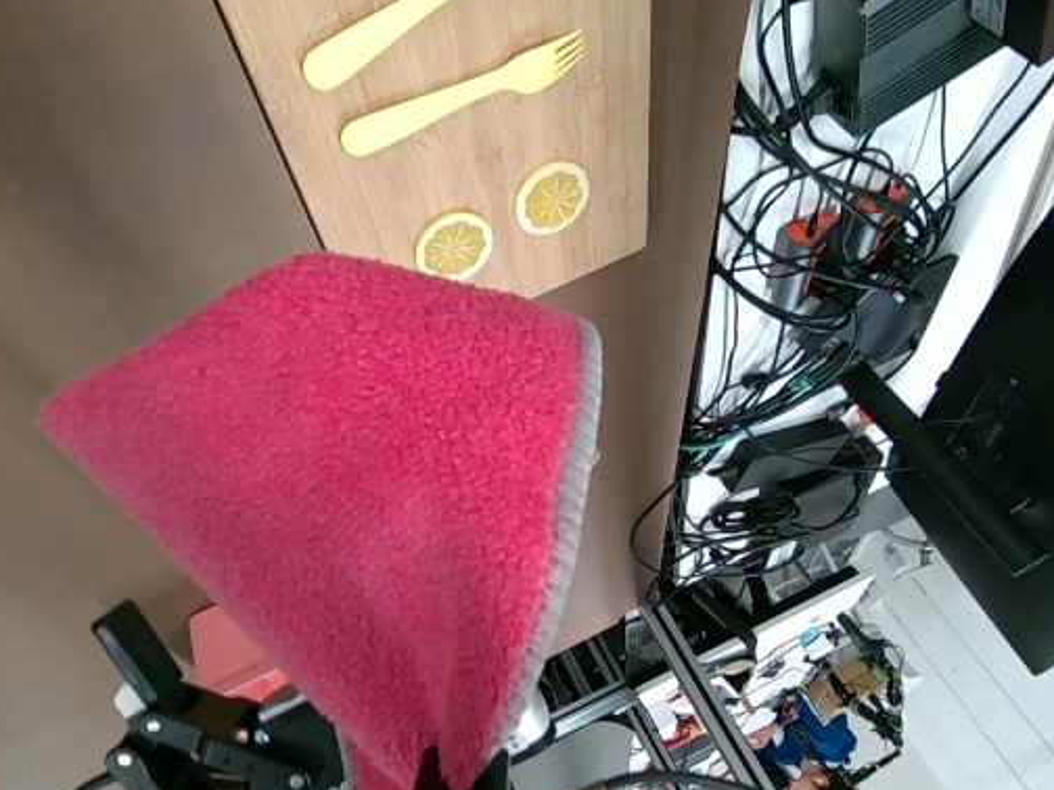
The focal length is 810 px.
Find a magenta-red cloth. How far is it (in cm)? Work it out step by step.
Pixel: (356, 444)
Edges: (232, 614), (589, 326)
Size in the image = √((589 - 232)² + (614 - 326)²) = 459 px
True size ≈ 10.6 cm
Distance from the camera = focal length × true size / size in the image = 810 × 10.6 / 459 = 18.7 cm
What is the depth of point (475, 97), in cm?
44.3
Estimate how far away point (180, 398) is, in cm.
20.0
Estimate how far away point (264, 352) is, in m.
0.205
